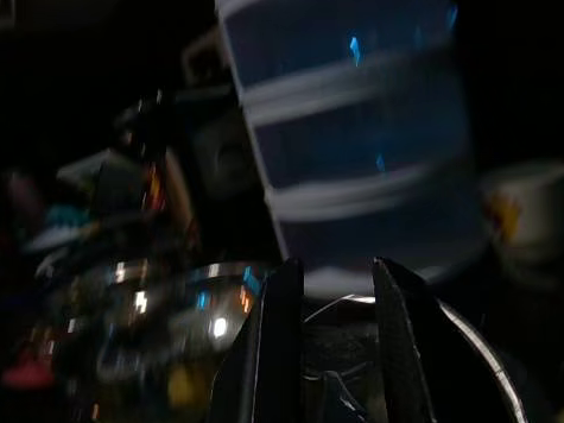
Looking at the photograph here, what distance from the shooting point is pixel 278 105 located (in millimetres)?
469

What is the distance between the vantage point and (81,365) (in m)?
0.35

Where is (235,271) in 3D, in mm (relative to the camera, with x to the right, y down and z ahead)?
(-39, 51, 414)

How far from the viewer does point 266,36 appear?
48.3 cm

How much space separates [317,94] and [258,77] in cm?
9.0

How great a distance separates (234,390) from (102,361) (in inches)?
12.62

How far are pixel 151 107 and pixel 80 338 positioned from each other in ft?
1.31

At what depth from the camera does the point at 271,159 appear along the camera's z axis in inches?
20.05

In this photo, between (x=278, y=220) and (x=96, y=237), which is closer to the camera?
(x=278, y=220)

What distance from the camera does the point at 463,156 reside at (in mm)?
471

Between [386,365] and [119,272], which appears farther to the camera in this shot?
[119,272]

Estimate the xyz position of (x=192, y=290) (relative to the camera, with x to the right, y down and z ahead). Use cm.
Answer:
(-7.7, 6.8, 42.3)

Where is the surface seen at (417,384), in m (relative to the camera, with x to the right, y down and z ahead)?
(0.020, 0.026, 0.071)

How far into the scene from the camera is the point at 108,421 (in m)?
0.34

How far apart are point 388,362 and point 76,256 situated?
3.059 feet

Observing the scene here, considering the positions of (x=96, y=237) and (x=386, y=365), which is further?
(x=96, y=237)

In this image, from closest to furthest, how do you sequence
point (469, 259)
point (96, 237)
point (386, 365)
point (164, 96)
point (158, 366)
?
1. point (386, 365)
2. point (158, 366)
3. point (469, 259)
4. point (164, 96)
5. point (96, 237)

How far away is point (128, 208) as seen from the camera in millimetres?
1096

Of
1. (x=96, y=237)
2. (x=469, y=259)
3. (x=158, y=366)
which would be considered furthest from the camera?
(x=96, y=237)

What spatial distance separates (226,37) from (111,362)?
0.33m

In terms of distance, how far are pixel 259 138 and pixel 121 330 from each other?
0.23m

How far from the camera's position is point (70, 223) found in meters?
1.22

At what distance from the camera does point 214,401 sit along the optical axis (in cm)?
7.3
